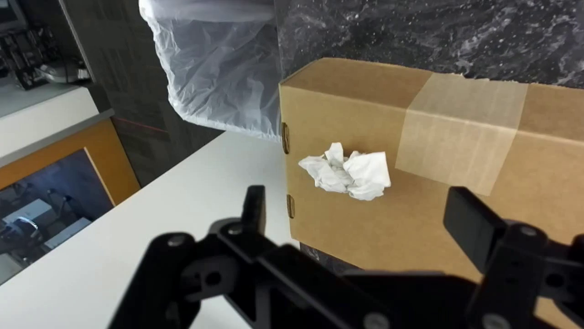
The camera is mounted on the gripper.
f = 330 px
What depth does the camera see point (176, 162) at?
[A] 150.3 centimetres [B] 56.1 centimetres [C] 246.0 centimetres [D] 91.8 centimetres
[C]
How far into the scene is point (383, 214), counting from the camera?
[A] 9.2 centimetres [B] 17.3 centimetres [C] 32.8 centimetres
[C]
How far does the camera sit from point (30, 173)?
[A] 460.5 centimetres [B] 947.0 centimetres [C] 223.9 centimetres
[C]
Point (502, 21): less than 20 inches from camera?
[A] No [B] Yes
[B]
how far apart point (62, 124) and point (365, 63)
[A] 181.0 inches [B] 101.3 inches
[B]
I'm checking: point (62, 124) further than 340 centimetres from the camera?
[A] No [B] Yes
[A]
